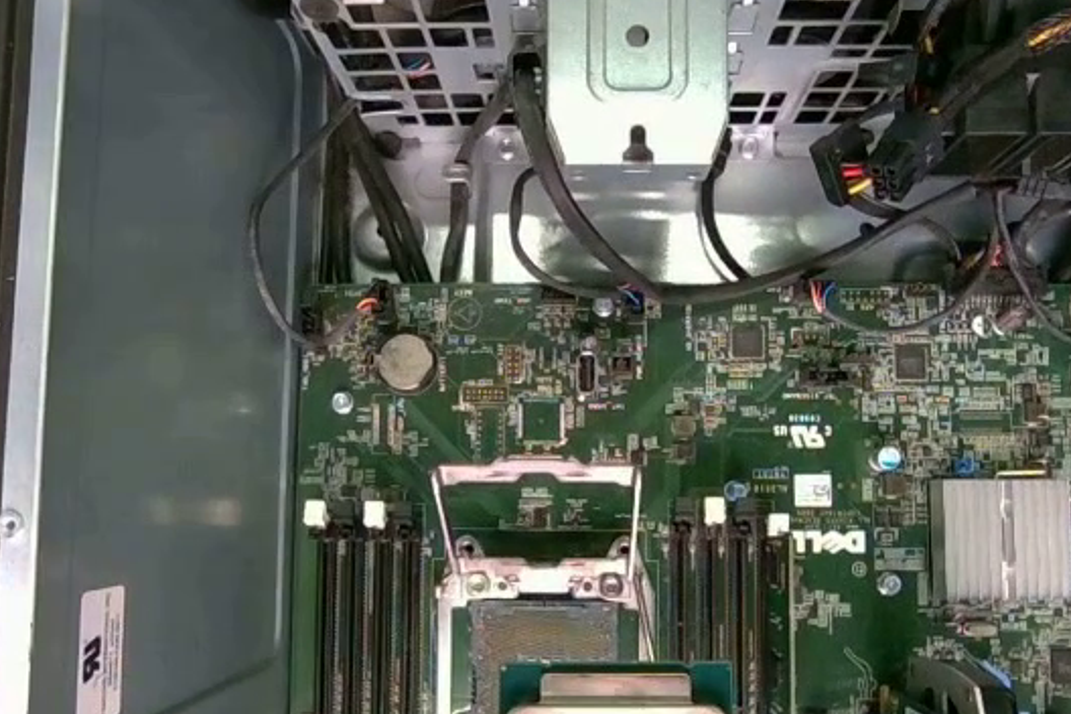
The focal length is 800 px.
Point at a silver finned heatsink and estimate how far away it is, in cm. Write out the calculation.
Position in the image: (1007, 542)
Opposite edges: (1001, 477), (1003, 607)
Size in pixels = √((1003 - 1001)² + (607 - 477)²) = 130 px
Actual size ≈ 4.4 cm
Distance = focal length × actual size / size in pixels = 800 × 4.4 / 130 = 27.1 cm
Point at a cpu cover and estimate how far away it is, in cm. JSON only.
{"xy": [536, 475], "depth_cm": 28.6}
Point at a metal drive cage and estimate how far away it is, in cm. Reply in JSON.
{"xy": [637, 65], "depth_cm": 21.3}
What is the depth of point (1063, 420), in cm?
28.2
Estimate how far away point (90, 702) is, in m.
0.173
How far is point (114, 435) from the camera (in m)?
0.180
